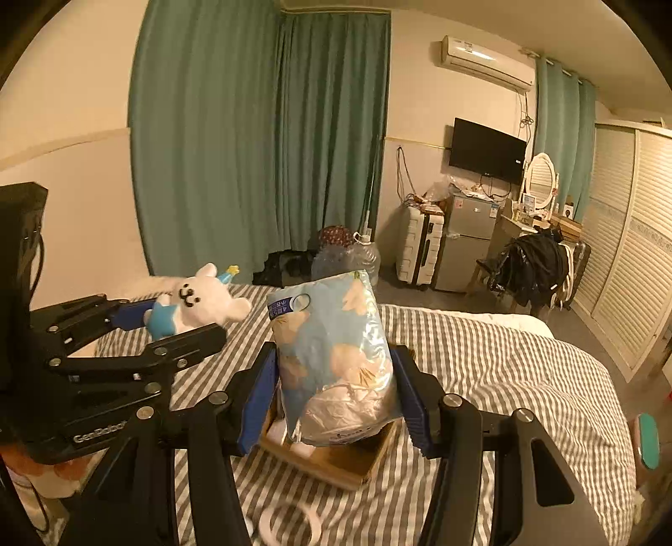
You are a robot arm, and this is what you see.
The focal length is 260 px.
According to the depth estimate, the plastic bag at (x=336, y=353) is 9.7 cm from the camera.
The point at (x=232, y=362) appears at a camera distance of 40.0 cm.
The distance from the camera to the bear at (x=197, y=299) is 15.1 cm.
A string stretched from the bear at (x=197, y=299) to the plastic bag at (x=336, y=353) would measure 10.6 cm.
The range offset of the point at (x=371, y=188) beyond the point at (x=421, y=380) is 196.6 cm.
